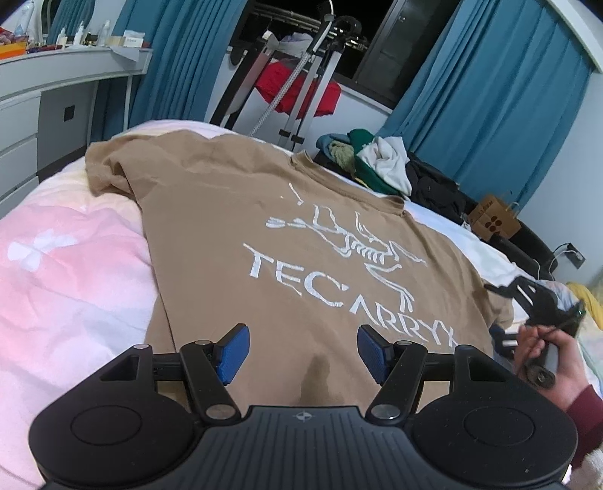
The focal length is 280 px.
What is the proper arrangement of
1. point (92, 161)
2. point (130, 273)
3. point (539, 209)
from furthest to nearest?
1. point (539, 209)
2. point (92, 161)
3. point (130, 273)

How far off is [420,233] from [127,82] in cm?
178.8

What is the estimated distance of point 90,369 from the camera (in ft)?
0.409

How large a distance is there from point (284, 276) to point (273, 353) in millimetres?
88

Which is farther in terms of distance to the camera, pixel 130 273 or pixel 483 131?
pixel 483 131

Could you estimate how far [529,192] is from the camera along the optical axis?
5.189 feet

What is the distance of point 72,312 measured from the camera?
140mm

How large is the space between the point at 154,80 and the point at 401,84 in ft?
5.160

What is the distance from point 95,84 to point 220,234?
1926mm

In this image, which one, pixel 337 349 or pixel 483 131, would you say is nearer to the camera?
pixel 337 349

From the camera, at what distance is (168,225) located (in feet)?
0.792

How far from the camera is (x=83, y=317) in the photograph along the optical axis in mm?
143

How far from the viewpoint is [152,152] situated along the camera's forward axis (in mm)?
297

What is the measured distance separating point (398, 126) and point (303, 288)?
156.2 cm

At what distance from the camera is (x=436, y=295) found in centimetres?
36.5

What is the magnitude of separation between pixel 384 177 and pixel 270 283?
1.060 m

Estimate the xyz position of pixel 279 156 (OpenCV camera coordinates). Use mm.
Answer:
(-38, -175, 441)

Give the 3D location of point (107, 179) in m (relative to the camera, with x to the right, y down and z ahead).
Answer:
(-0.220, -0.092, 0.249)

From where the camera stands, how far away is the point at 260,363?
0.602 feet

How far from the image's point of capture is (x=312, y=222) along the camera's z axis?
0.368 m

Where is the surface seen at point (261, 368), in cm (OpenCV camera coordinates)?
(-2.8, 7.4, 18.1)

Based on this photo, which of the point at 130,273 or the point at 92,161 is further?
the point at 92,161

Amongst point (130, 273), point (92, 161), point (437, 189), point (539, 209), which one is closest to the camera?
point (130, 273)
